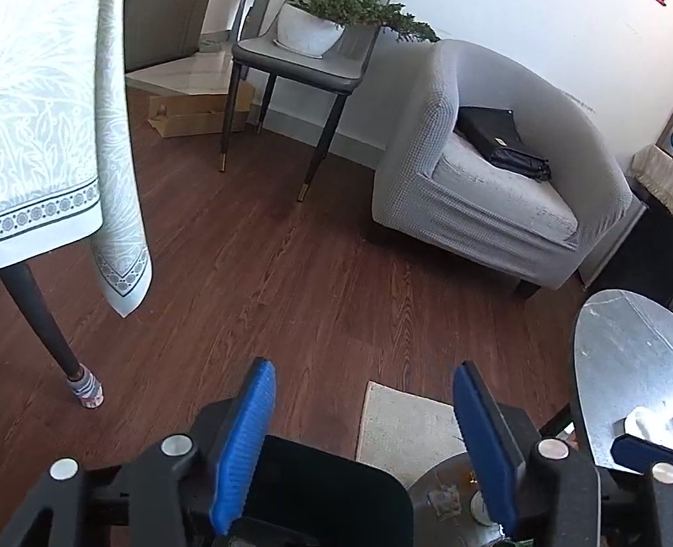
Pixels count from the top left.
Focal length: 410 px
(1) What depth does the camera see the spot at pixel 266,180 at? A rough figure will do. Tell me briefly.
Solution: 1374 mm.
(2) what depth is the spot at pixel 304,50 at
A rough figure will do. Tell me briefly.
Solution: 1173 mm or so.
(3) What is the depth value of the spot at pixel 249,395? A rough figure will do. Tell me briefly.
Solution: 104 mm from the camera.
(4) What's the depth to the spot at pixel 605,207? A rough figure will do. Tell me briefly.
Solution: Approximately 988 mm.
